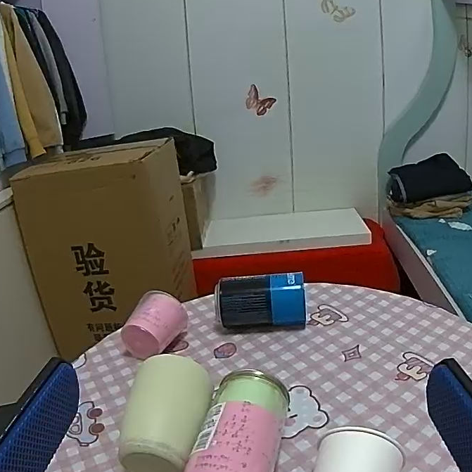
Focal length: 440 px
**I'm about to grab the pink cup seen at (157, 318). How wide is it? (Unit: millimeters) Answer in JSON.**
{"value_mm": 61}

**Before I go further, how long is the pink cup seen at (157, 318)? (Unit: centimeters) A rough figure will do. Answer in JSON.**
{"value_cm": 9}

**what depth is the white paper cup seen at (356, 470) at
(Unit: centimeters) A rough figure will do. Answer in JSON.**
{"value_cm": 27}

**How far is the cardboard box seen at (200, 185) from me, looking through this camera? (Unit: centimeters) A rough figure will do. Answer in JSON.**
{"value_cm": 170}

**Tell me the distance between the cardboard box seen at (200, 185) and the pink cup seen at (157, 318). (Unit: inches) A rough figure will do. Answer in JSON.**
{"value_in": 48}

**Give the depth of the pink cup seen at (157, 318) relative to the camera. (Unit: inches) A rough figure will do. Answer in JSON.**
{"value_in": 20}

